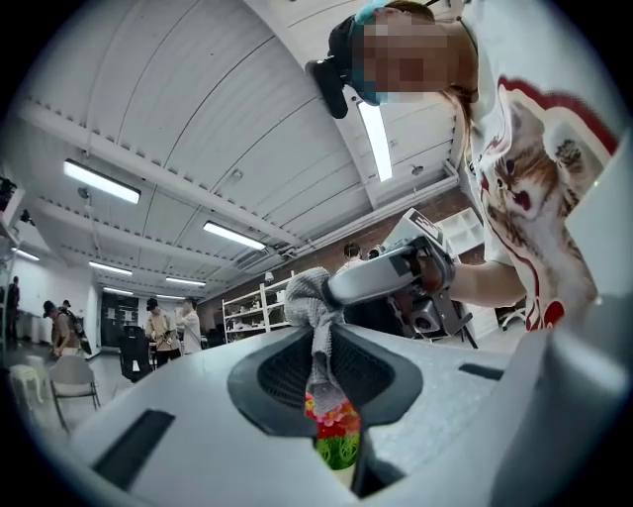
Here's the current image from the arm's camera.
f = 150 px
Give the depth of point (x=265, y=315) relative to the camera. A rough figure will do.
around 321 centimetres
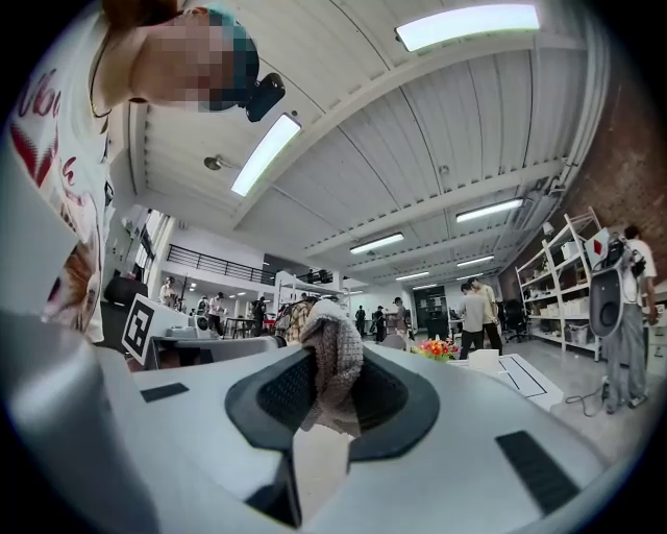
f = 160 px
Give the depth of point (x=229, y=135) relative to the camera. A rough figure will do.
around 129 centimetres
